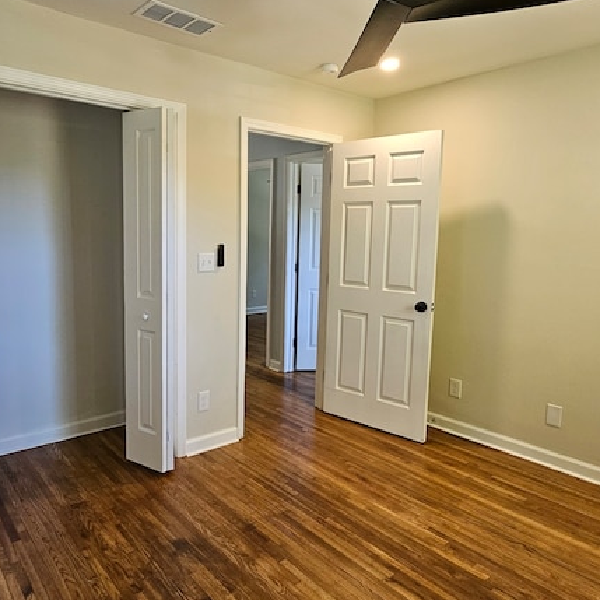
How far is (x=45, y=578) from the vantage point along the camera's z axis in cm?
195

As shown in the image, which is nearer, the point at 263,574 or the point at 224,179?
the point at 263,574

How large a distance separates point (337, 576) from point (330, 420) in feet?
5.77

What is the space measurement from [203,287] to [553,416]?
234 centimetres

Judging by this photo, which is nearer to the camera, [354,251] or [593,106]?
[593,106]

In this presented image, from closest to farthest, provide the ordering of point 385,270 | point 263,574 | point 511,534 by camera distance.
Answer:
point 263,574 → point 511,534 → point 385,270

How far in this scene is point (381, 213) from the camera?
11.6 ft

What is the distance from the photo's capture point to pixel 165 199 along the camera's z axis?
104 inches

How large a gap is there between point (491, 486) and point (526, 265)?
1390mm

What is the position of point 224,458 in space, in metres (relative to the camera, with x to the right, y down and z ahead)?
(-0.49, 1.00, 3.11)

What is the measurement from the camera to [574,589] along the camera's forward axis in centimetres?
216

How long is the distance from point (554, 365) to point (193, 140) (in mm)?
2638

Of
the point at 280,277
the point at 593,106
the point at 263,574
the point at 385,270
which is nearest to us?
the point at 263,574

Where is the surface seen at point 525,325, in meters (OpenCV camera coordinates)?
(1.45, 0.16, 3.35)

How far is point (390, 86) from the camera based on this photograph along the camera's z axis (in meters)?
3.65

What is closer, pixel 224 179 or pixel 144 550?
pixel 144 550

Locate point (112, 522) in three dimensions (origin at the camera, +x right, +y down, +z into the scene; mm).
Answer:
(-922, 1086, 2360)

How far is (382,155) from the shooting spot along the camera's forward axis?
11.4ft

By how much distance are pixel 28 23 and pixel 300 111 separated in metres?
1.81

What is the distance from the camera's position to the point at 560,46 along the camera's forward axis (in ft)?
9.64

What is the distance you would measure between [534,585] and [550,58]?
2.85 metres

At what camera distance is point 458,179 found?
3.59 metres

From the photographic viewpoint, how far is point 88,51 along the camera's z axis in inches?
96.6
